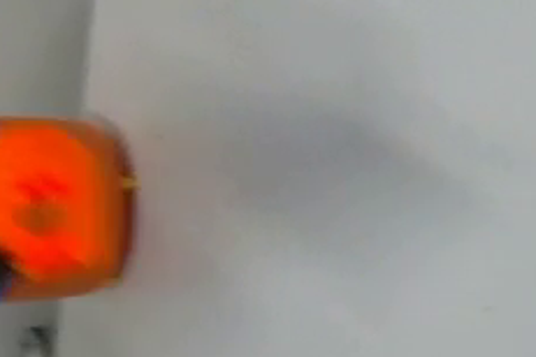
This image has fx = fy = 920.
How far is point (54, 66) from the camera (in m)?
0.886
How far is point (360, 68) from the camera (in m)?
0.482
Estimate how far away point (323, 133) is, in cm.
51.1
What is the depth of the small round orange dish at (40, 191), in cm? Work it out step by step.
Real span: about 13.7 cm
Opposite edges: (33, 298), (39, 122)
Span in the image = sqrt((39 - 33)^2 + (298 - 122)^2) = 176 px
Distance = focal length * real span / span in the image = 920 * 13.7 / 176 = 71.6 cm
